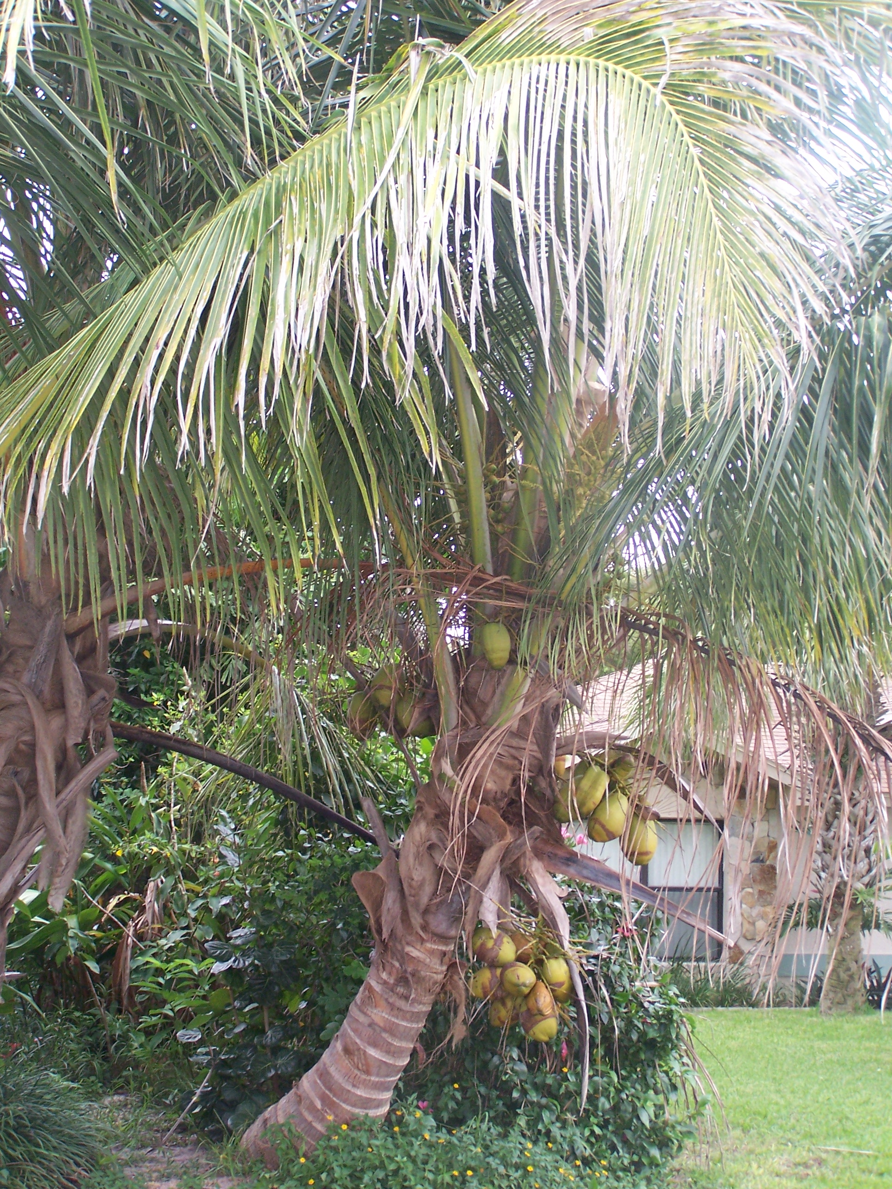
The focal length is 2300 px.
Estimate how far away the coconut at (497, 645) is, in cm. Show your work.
Edges: (488, 622), (500, 670)
True span ~ 23.6 cm
Span in the image = sqrt((500 - 488)**2 + (670 - 622)**2) = 49 px
Depth = focal length * true span / span in the image = 2300 * 23.6 / 49 = 1107.8 cm
